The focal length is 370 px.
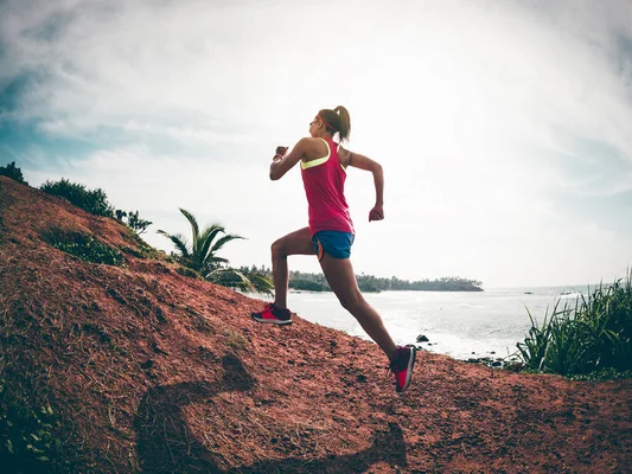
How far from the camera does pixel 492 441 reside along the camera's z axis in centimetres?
295

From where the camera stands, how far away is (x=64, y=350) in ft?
9.51

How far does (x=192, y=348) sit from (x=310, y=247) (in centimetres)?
151

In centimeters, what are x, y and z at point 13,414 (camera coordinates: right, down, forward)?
(-184, 108, 234)

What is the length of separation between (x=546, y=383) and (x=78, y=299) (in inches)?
184

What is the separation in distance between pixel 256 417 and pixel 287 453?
0.43 metres

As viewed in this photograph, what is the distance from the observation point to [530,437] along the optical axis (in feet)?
9.55

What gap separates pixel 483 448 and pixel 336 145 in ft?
9.22

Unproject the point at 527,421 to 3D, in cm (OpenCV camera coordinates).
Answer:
(182, 159, 313)

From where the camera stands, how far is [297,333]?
5089 millimetres

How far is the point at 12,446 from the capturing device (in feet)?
7.05

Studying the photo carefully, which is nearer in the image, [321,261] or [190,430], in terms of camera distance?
[190,430]

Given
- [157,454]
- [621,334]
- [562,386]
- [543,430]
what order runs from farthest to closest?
[621,334] > [562,386] > [543,430] > [157,454]

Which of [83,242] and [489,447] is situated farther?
[83,242]

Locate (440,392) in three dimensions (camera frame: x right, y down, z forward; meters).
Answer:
(1.29, 1.61, 3.78)

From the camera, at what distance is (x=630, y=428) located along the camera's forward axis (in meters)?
2.80

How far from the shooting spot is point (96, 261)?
479cm

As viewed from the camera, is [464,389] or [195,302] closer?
[464,389]

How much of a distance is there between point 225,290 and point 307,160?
386cm

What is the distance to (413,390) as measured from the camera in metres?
3.83

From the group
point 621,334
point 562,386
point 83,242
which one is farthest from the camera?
point 83,242

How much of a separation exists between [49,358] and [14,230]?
228 centimetres

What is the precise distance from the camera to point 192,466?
96.1 inches
